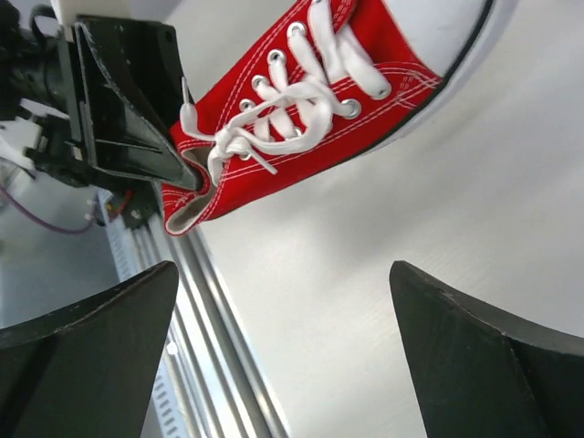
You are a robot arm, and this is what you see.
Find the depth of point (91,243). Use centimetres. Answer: I'd say 61.3 cm.
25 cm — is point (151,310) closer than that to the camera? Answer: Yes.
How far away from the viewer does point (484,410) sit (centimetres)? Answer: That's 8.0 cm.
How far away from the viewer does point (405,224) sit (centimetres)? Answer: 34.4 cm or so.
